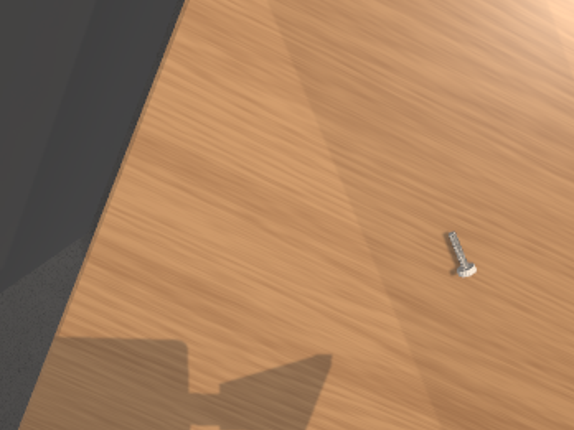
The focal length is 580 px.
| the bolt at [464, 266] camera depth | 0.222 metres |
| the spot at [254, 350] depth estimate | 0.242 metres |
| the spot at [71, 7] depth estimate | 0.657 metres |
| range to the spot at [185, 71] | 0.216 metres |
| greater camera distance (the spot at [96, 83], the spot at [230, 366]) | the spot at [96, 83] |
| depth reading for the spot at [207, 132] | 0.221 metres |
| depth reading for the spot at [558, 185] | 0.216 metres |
